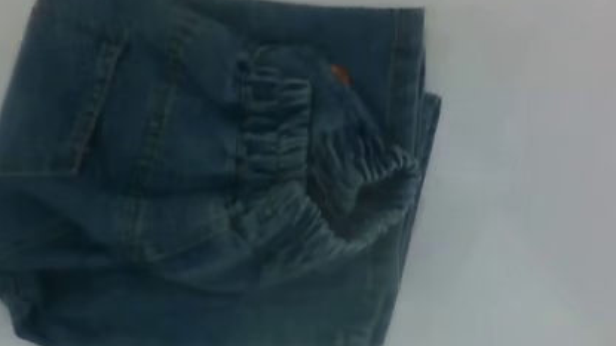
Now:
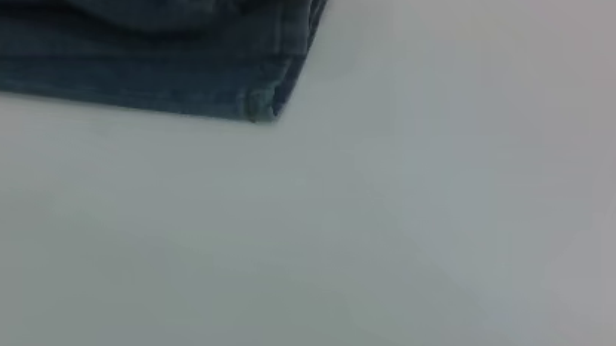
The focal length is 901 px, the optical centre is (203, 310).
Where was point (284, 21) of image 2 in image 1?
[374, 266]
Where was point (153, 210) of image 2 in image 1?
out of view
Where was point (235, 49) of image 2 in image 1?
[330, 295]
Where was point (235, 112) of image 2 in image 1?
out of view
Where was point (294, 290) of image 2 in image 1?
out of view
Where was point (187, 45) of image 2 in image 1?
[284, 294]
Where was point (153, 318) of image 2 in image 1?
out of view
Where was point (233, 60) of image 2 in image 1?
[329, 305]
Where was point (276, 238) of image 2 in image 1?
out of view
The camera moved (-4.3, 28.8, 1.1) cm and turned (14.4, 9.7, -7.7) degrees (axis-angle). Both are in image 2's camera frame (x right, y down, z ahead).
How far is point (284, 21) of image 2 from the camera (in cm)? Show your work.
Same point in image 1: (374, 266)
Lens distortion: small
Without the rotation = (374, 266) rotated by (-14.4, -9.7, 7.7) degrees = (210, 507)
Parallax in y = 507 − 21 = 486 px
Pixels from centre = 507 − 310 = 197 px
Depth = (focal length × move down − pixels from centre × move ahead) ÷ parallax = (901 × 28.8 − 197 × 1.1) ÷ 486 = (25948.8 − 216.7) ÷ 486 = 25732.1 ÷ 486 = 52.9 cm
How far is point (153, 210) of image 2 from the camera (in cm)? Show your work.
Same point in image 1: out of view, so can't triangulate
Depth by eye ≈ 49.5 cm
